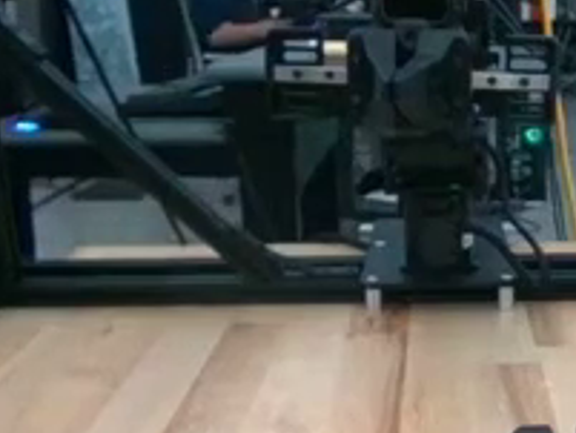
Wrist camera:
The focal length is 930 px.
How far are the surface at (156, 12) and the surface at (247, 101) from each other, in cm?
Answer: 503.6
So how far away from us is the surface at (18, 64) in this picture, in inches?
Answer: 30.1
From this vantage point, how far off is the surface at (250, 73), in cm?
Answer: 125.5
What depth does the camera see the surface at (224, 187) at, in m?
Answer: 1.349
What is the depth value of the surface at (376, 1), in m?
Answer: 0.603
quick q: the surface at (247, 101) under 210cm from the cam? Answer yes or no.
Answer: yes
